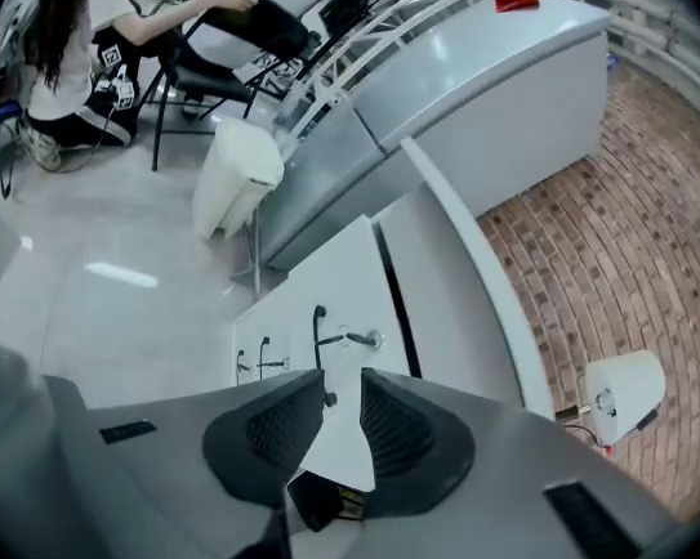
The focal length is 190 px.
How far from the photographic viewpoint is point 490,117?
335 mm

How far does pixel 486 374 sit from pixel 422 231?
140mm

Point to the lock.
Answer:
[362,340]

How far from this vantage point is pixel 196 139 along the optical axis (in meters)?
0.743

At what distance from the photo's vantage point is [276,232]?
2.224 feet

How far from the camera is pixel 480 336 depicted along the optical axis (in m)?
0.129

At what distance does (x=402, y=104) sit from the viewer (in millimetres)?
374

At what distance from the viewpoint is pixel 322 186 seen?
1.723ft

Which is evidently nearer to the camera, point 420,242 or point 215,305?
point 420,242

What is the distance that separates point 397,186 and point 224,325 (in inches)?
28.41

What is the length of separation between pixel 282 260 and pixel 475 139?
77.4 centimetres

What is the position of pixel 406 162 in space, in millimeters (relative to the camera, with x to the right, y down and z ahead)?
(151, -304, 454)

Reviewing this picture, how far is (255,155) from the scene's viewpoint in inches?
19.30

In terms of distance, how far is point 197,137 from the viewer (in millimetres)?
753

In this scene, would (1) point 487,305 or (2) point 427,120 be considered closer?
(1) point 487,305

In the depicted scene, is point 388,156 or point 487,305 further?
point 388,156

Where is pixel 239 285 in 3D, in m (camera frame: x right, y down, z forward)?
(-0.432, 0.024, 0.691)

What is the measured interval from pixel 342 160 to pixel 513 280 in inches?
28.64
